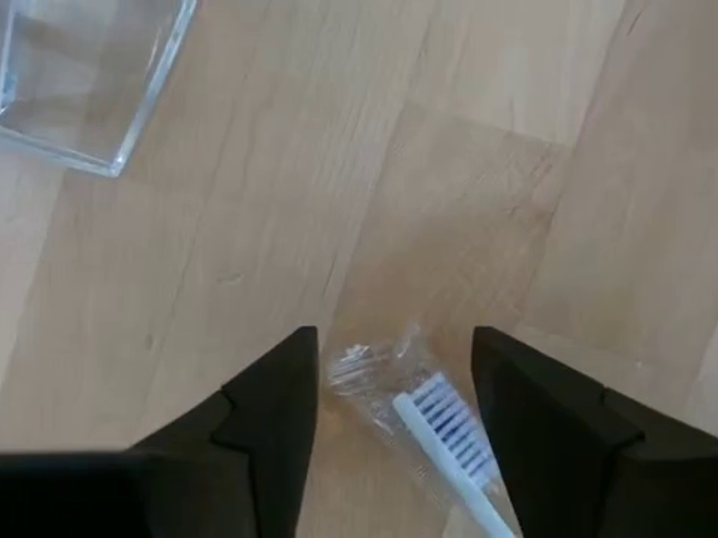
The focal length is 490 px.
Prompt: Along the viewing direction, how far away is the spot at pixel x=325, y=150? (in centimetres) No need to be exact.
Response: 13 centimetres

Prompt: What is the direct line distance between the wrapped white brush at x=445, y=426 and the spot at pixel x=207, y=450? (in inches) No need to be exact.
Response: 3 inches

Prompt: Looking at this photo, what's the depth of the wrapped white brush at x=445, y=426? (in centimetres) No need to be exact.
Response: 12 centimetres

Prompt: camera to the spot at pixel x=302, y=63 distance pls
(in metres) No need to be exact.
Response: 0.13 metres

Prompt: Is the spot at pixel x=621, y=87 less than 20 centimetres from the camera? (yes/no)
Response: Yes

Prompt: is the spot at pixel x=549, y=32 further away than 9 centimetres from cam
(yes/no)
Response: Yes

